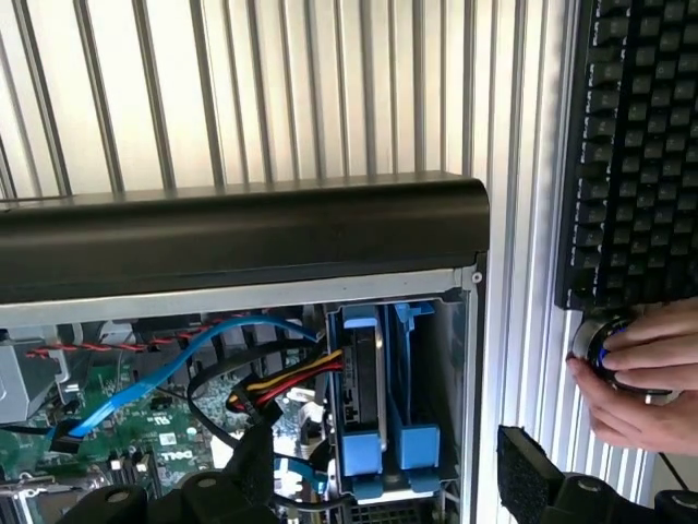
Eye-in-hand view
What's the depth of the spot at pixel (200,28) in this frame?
0.309 m
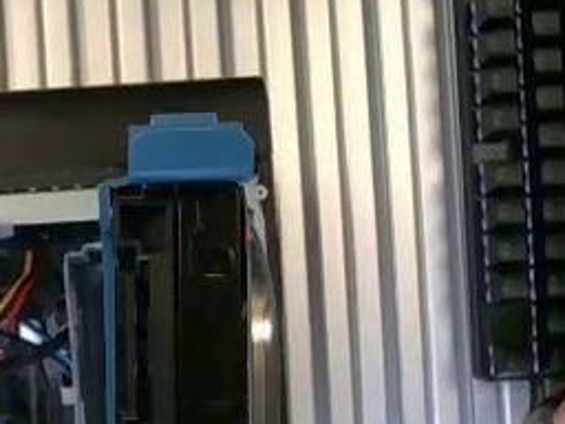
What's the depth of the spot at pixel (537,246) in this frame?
0.483 m
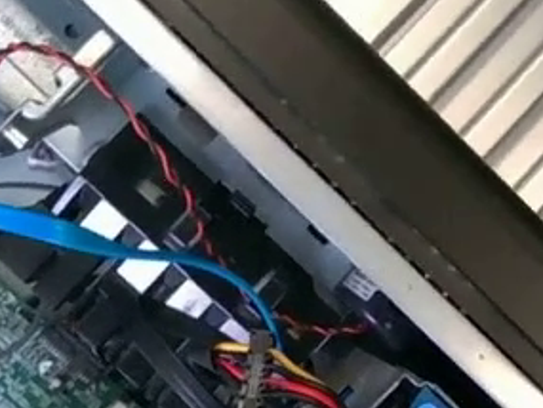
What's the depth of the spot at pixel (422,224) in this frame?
0.203 m
